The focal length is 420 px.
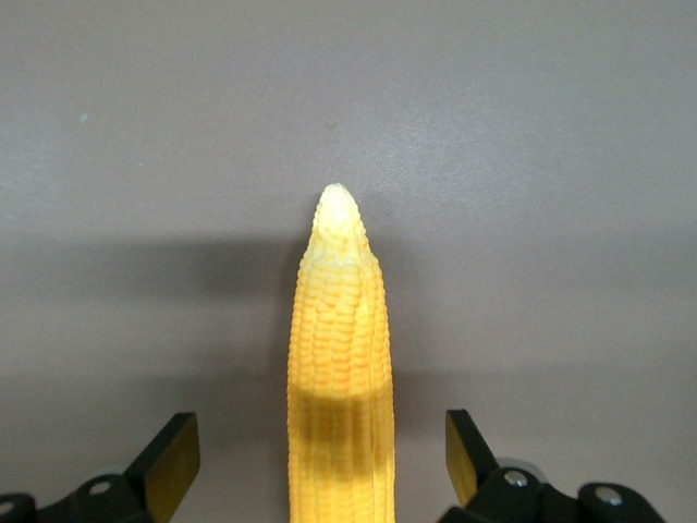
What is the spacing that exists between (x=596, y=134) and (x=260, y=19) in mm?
164

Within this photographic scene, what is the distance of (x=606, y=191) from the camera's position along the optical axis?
20.0cm

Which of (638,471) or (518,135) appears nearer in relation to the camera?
(518,135)

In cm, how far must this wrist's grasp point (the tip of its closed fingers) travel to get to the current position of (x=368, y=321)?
4.1

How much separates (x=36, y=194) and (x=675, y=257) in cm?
30.9

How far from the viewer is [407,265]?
203mm

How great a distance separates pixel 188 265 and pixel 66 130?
0.08m

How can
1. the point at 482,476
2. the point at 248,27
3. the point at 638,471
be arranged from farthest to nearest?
1. the point at 638,471
2. the point at 248,27
3. the point at 482,476

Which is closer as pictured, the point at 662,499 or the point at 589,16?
the point at 589,16

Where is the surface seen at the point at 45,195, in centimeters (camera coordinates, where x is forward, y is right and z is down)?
(19.8, -14.5, -3.2)

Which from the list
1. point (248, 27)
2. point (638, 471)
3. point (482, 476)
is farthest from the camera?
point (638, 471)

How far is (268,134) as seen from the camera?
7.70 inches

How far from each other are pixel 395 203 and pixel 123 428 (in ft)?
0.58

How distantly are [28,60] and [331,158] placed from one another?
0.14 metres

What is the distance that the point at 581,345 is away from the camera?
0.21m

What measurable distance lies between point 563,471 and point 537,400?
4.2 cm

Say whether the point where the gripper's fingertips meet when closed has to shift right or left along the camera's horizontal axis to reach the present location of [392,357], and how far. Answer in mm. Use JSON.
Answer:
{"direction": "right", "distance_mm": 31}

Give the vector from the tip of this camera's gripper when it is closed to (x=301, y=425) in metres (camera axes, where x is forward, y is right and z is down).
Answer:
(0.007, -0.010, 0.006)

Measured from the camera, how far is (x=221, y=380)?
210mm

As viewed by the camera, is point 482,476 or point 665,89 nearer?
point 482,476

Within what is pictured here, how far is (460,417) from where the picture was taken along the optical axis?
0.14 metres

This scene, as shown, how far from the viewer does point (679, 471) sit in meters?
0.22

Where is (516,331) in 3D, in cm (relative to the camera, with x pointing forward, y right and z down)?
(20.8, 8.2, 3.4)

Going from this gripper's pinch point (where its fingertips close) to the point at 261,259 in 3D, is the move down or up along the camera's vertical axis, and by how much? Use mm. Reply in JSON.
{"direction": "up", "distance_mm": 61}

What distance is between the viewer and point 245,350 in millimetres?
208

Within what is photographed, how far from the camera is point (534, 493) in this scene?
0.10 metres

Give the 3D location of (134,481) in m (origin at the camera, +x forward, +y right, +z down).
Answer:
(0.112, -0.058, 0.058)
